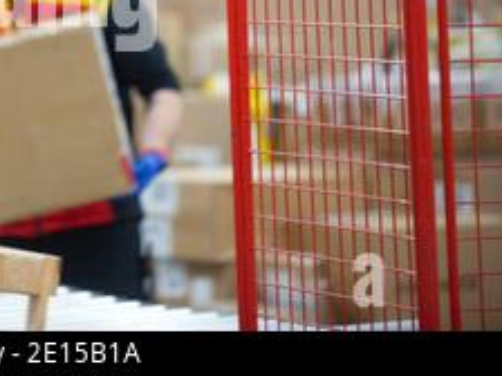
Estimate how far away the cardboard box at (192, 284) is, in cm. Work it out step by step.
Edge pixels: (151, 282), (234, 287)
Actual size ≈ 27.5 cm
Size in the image = √((234 − 151)² + (287 − 282)²) = 83 px
Focal length ≈ 3180 px
Depth = focal length × actual size / size in the image = 3180 × 27.5 / 83 = 1053.6 cm
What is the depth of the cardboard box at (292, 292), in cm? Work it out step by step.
Edge pixels: (258, 288), (330, 288)
Actual size ≈ 21.1 cm
Size in the image = 330 − 258 = 72 px
Depth = focal length × actual size / size in the image = 3180 × 21.1 / 72 = 931.9 cm
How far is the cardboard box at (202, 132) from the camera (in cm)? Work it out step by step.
Edge pixels: (202, 90), (202, 164)
Actual size ≈ 27.3 cm
Size in the image = 164 − 90 = 74 px
Depth = focal length × actual size / size in the image = 3180 × 27.3 / 74 = 1173.2 cm
